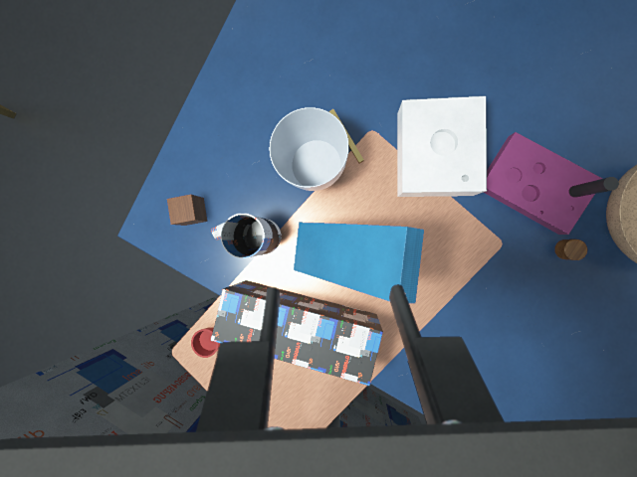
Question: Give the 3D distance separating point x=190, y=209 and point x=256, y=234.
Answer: Approximately 12 centimetres

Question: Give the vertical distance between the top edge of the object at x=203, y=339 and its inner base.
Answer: Approximately 2 centimetres

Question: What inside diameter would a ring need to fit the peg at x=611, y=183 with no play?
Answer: Approximately 2 centimetres

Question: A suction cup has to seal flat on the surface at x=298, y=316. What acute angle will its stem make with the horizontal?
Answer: Approximately 90°

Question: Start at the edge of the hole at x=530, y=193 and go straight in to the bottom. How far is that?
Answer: Approximately 1 centimetre

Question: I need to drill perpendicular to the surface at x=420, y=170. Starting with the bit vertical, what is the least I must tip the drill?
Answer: Approximately 0°

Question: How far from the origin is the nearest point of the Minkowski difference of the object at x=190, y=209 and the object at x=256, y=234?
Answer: Approximately 8 centimetres

